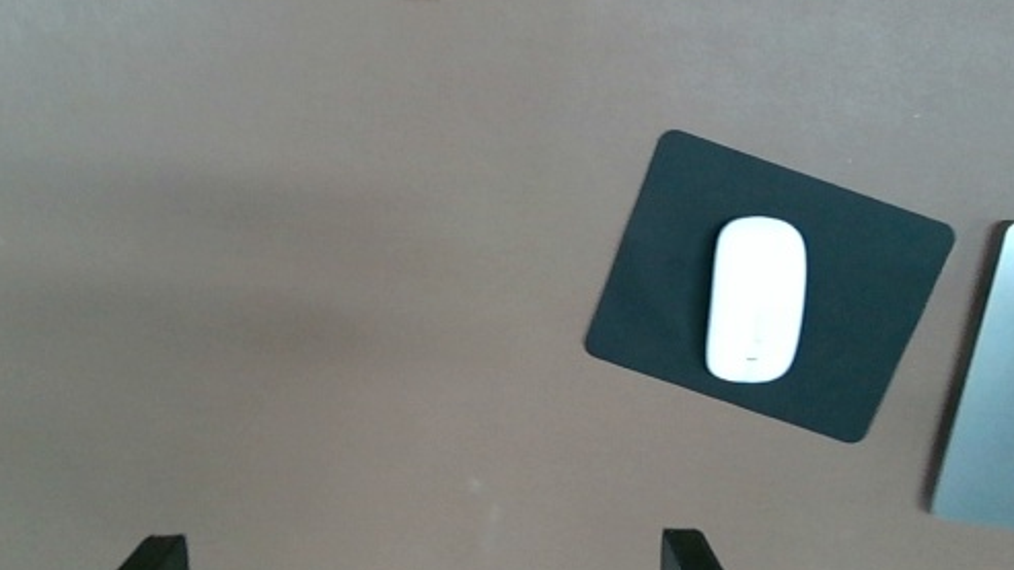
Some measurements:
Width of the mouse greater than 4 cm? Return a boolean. true
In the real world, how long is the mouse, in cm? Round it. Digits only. 11
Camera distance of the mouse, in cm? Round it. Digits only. 51
